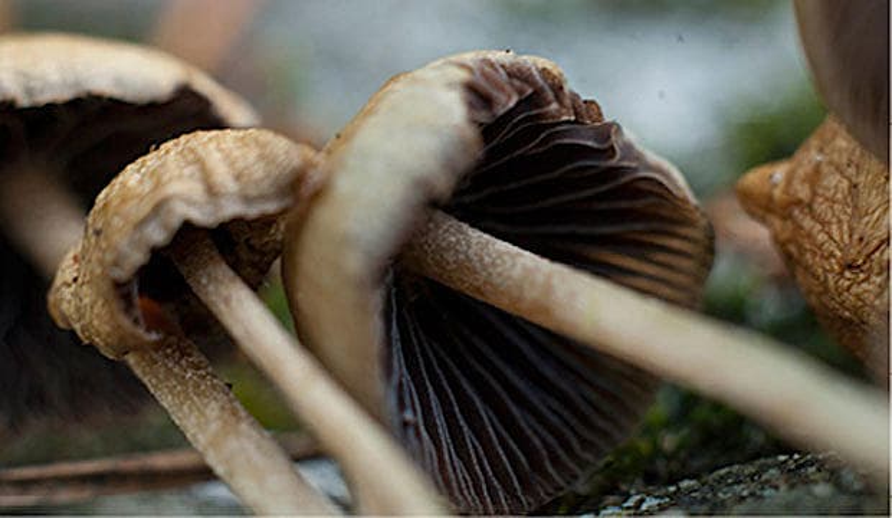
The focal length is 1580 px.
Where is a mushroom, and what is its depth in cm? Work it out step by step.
Pixel: (537, 272)
Opposite edges: (321, 164), (882, 471)
Size in the image = √((882 - 321)² + (471 - 164)²) = 640 px
Real size ≈ 4.2 cm
Depth = focal length · real size / size in the image = 1580 · 4.2 / 640 = 10.4 cm
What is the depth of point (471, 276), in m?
0.101
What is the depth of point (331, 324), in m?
0.092
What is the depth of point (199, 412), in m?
0.099
